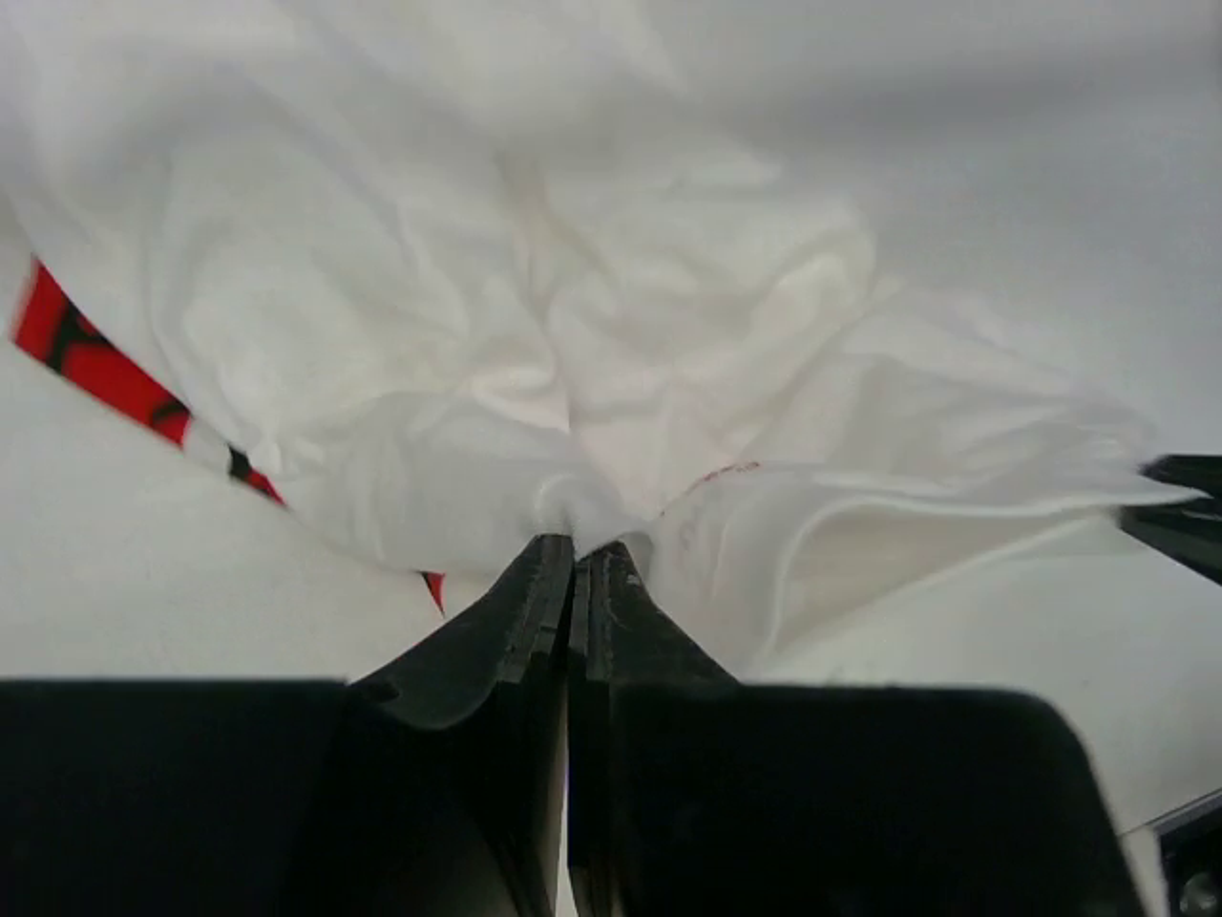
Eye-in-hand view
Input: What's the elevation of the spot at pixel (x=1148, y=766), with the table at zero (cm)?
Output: 0.0 centimetres.
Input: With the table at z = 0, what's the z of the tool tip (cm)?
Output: 17.3 centimetres.
